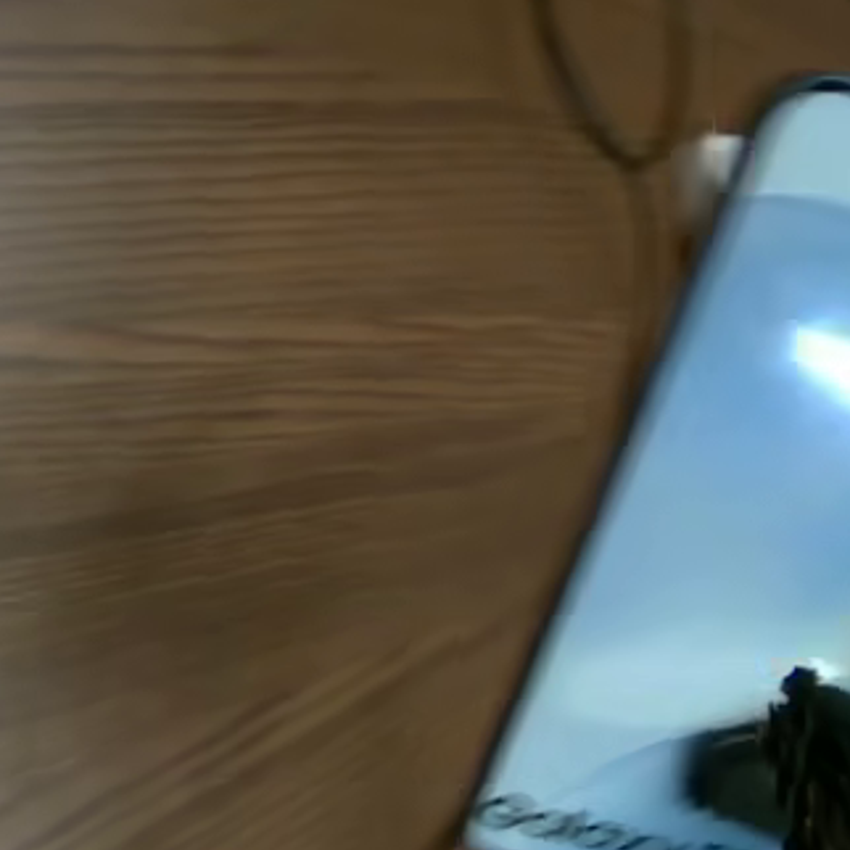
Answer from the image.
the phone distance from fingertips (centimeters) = 9.5
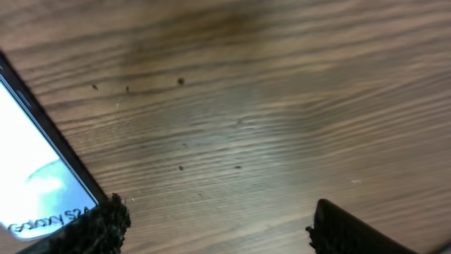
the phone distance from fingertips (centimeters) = 11.9
